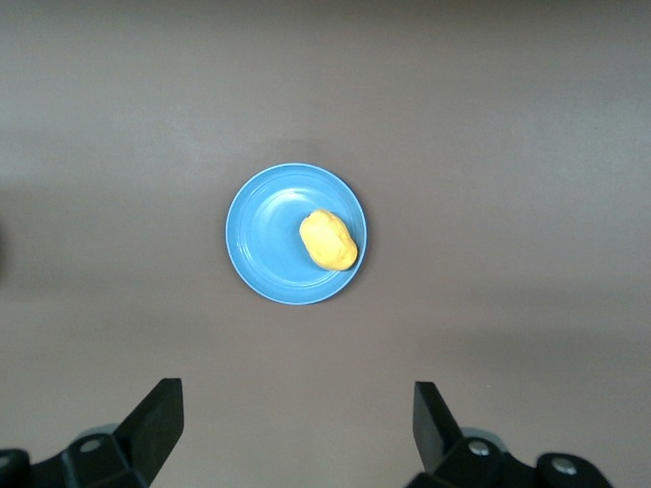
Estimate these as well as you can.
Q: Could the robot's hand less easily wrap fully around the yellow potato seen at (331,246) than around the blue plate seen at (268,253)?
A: No.
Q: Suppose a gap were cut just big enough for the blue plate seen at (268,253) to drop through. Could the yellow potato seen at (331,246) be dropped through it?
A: Yes.
